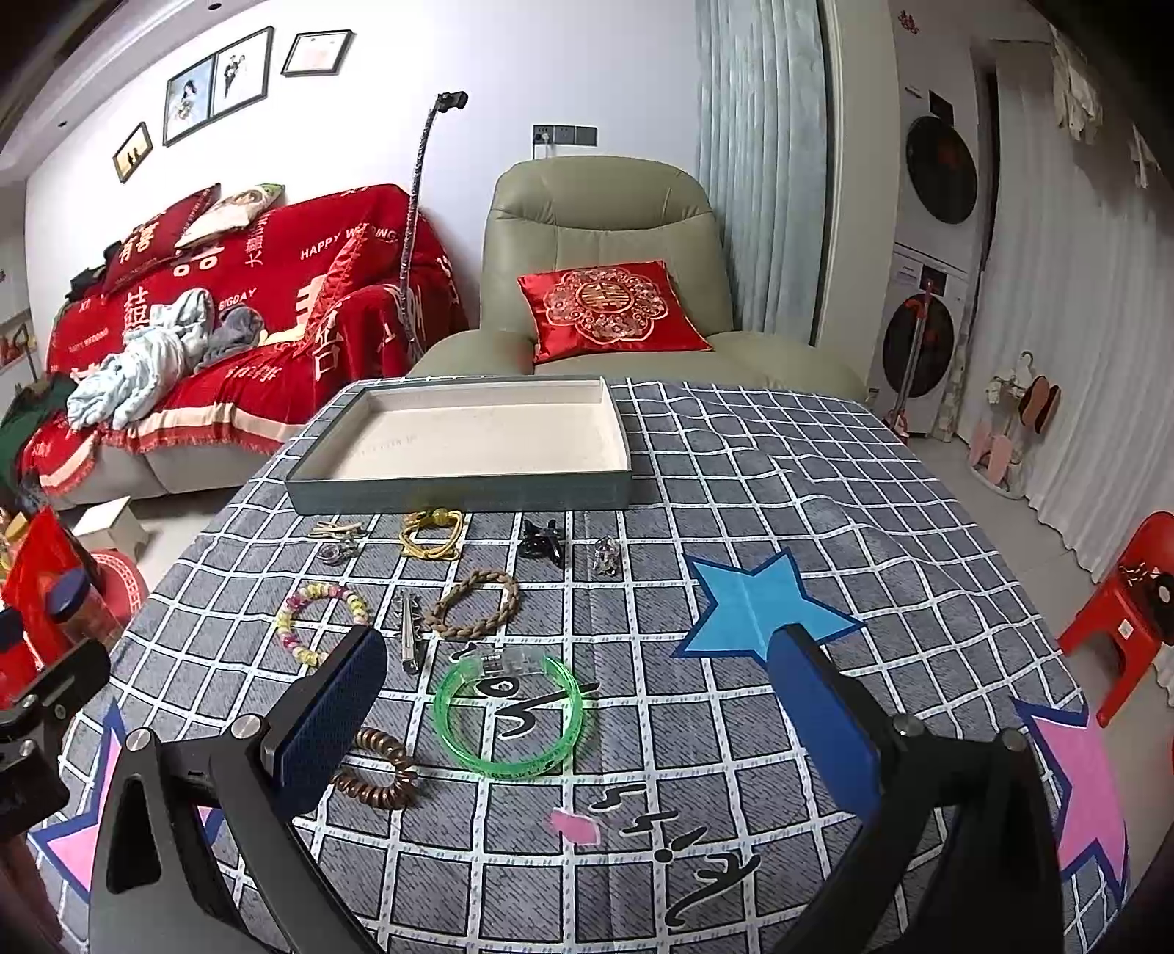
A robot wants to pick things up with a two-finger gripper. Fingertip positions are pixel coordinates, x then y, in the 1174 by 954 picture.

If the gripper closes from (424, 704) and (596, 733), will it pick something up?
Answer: Yes

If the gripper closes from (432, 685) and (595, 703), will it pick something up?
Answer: Yes

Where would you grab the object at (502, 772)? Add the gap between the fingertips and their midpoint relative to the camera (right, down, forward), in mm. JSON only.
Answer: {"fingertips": [[423, 724], [594, 691]], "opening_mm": 90, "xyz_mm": [-33, 105, 210]}

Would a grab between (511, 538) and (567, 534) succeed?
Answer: Yes

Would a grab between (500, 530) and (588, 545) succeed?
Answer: Yes

